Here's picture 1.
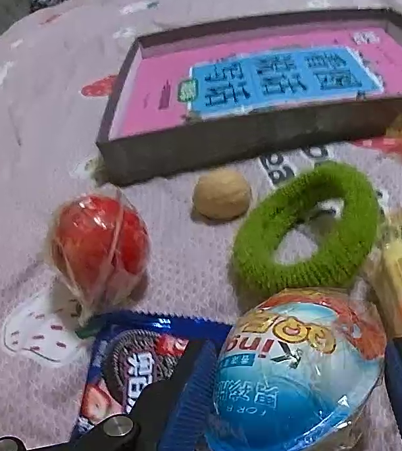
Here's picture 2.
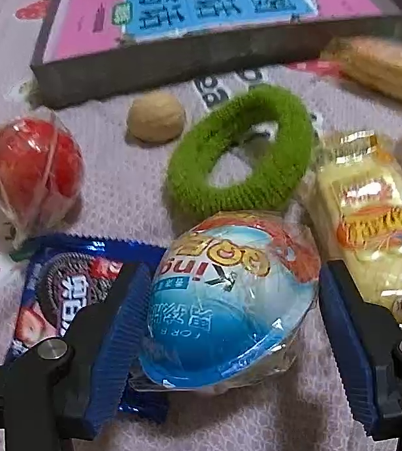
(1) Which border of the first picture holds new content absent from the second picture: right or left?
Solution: left
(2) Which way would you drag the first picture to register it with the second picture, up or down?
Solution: up
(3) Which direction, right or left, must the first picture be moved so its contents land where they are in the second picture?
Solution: left
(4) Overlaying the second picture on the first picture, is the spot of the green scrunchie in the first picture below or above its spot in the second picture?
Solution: below
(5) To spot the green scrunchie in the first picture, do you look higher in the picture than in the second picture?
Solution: no
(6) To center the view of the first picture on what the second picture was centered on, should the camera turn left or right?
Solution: right
